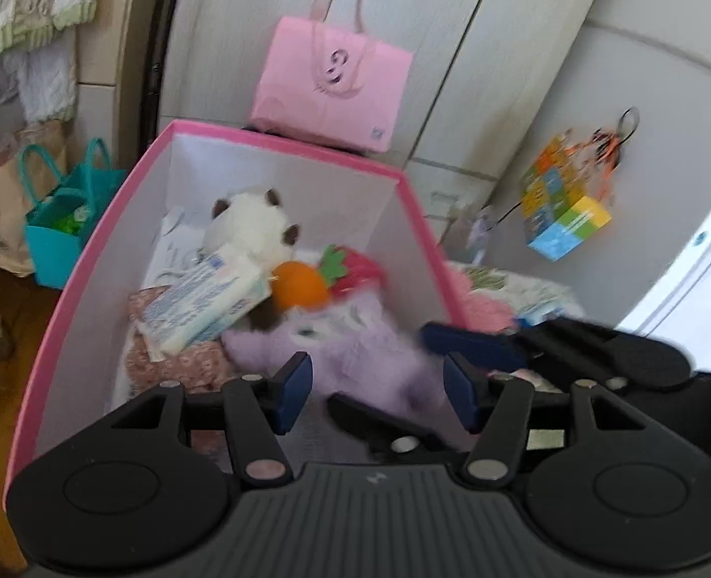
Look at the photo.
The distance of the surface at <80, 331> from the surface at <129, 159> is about 1094 mm.
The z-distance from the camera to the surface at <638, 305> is 644 mm.
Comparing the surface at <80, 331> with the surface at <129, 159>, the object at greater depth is the surface at <129, 159>.
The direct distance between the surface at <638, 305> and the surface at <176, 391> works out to 855 mm.
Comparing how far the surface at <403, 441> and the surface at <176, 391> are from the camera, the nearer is the surface at <176, 391>.
